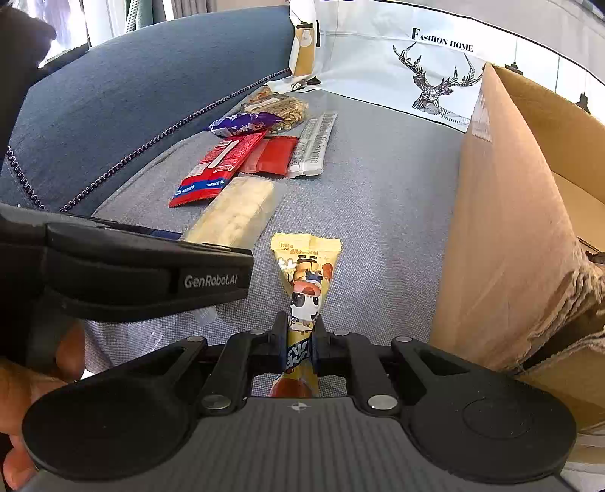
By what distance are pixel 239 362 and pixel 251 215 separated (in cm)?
13.5

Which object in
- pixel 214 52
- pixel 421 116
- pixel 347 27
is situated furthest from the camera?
pixel 347 27

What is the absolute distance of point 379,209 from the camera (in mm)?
236

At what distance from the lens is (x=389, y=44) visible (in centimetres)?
42.4

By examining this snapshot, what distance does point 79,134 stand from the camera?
183 mm

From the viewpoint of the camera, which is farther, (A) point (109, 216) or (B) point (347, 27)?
(B) point (347, 27)

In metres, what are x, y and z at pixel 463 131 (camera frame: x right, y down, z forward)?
(0.249, -0.186, 0.348)

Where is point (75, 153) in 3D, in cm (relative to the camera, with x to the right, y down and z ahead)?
(-20.5, -9.2, 18.7)

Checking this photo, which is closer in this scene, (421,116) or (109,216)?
(109,216)

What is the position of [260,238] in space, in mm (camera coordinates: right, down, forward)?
(-29, -12, 215)

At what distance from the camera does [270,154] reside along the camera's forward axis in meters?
0.279

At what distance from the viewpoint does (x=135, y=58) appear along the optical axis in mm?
210

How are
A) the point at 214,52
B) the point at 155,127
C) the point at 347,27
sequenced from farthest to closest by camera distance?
the point at 347,27
the point at 214,52
the point at 155,127

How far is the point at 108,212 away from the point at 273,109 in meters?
0.232

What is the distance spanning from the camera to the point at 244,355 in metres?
0.080

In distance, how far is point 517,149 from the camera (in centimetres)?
8.9

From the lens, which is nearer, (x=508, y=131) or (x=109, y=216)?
(x=508, y=131)

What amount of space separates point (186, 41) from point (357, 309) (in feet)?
1.162

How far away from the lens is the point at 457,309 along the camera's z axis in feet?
0.415

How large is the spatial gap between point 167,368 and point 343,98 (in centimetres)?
45.2

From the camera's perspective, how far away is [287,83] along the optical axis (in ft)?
1.483

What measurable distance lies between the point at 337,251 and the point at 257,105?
0.927ft

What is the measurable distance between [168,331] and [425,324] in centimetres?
17.1
